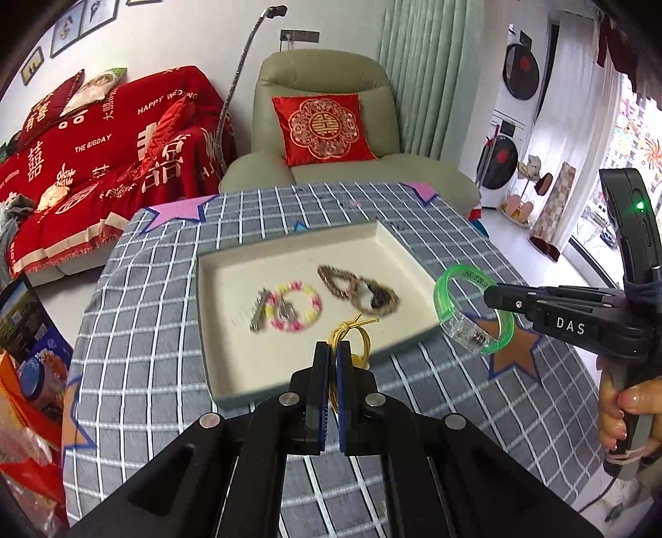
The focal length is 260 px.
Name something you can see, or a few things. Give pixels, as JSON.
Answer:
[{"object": "yellow cord bracelet", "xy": [356, 343]}]

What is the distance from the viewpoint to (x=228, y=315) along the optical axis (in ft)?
0.93

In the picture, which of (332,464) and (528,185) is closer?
(332,464)

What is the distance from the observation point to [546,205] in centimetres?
155.8

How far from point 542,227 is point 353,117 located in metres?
1.86

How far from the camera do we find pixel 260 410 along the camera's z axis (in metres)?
0.07

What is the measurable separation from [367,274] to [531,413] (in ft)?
0.98

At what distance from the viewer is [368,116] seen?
1.07m

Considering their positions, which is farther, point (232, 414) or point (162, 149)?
point (162, 149)

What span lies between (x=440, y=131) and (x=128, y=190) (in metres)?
1.41

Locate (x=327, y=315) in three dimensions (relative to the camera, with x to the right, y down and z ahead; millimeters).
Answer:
(-8, 38, 299)

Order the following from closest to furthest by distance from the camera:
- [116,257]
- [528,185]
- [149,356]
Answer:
[149,356], [116,257], [528,185]

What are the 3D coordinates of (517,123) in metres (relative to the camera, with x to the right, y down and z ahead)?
(1.445, -1.255, 1.320)

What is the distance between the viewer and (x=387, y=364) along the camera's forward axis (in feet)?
0.86

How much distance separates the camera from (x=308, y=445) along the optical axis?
0.06 meters

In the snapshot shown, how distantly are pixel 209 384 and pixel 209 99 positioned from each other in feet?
5.10

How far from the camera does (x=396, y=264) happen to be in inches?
15.03

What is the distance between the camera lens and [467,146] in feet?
3.39
